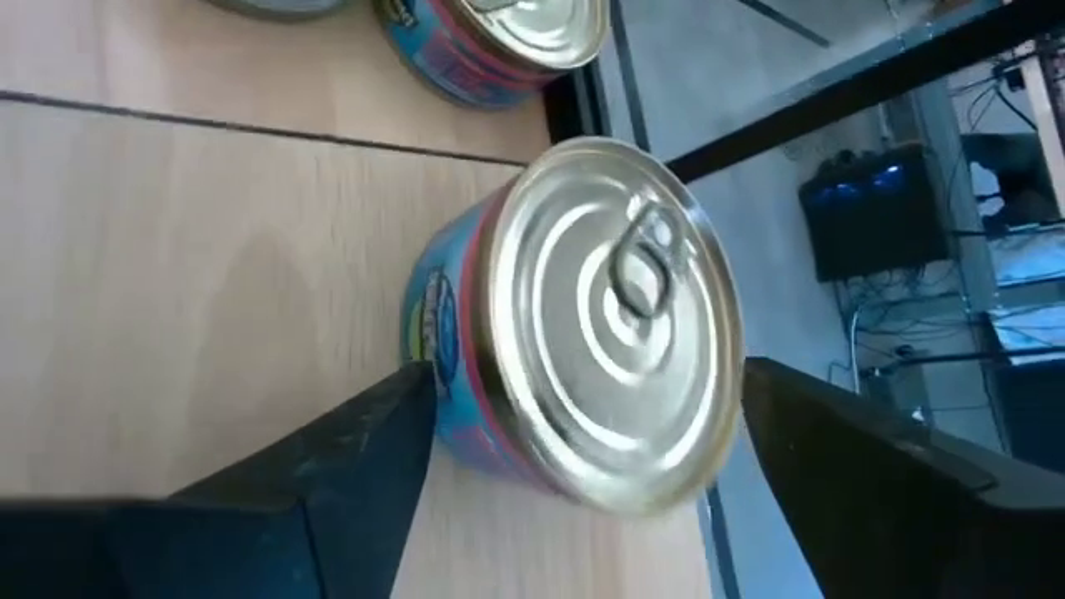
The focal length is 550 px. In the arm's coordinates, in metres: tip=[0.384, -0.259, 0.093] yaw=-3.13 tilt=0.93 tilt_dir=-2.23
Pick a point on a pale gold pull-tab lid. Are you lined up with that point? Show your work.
Pale gold pull-tab lid: at (624, 308)
Spot straight below the gripper: (584, 392)
Error right in the image ≈ 0.011 m
Error up in the image ≈ 0.019 m
Image right, in the arm's axes = (cos(yaw), sin(yaw)) = (cos(-3.13), sin(-3.13)) = (-1.000, -0.012)
Image up, in the arm's axes = (-sin(yaw), cos(yaw)) = (0.012, -1.000)
Move = error right · image right + error up · image up = 0.011 · (-1.000, -0.012) + 0.019 · (0.012, -1.000) = (-0.011, -0.019) m
New position = tip + move = (0.384, -0.259) + (-0.011, -0.019) = (0.373, -0.278) m
Distance to move = √((-0.011)² + (-0.019)²) = 0.022 m
Lined up (within 0.02 m)? 0.022 ≥ 0.02, so no
